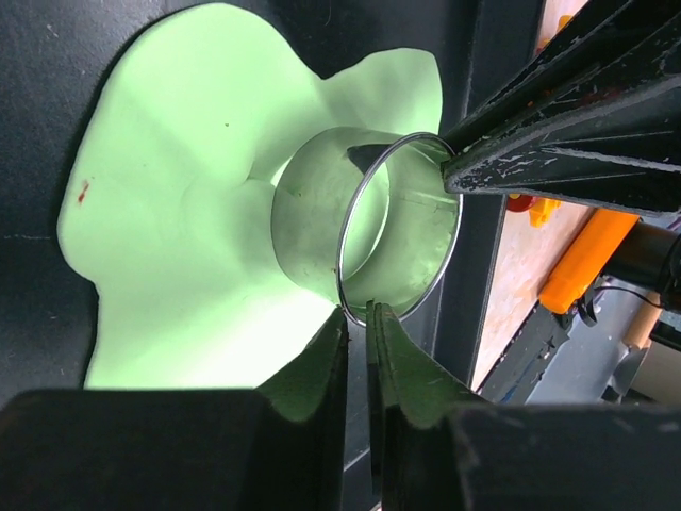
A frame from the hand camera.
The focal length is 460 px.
[request] When you look at this picture and think about how far things are from the camera, which would you say is nearer, the surface at x=115, y=162 or the surface at x=282, y=192?
[reply] surface at x=115, y=162
[request] Please report how much more distance separates the camera from the surface at x=318, y=35 than from the surface at x=204, y=88. In cm, please. Number only.
[reply] 2.2
[request] Is it the case that the surface at x=517, y=68 lies farther from the camera than the surface at x=72, y=64?
[reply] Yes.
[request] Checking: how far is the surface at x=483, y=55 from my camera right now (cm)? Number only.
[reply] 21.1
[request] Estimate the true distance between the surface at x=115, y=162 and the surface at x=72, y=64. In cm, please. Number only.
[reply] 2.4
[request] How far off is the surface at x=282, y=192 from the surface at x=517, y=68 (cm)? Number only.
[reply] 12.8
